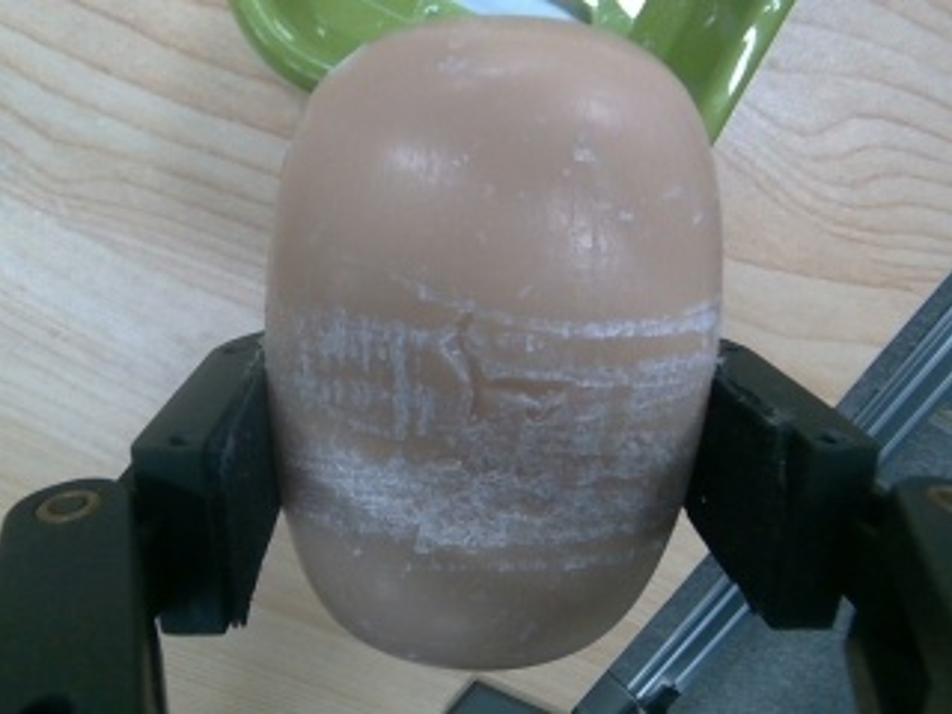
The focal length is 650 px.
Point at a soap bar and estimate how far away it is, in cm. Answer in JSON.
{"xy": [495, 290], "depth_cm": 6.8}
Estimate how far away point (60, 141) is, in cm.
14.8
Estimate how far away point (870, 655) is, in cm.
6.7
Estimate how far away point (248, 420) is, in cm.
7.6
